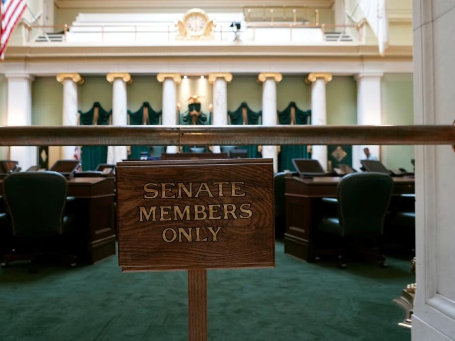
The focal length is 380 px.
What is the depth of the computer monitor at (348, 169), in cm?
755.1
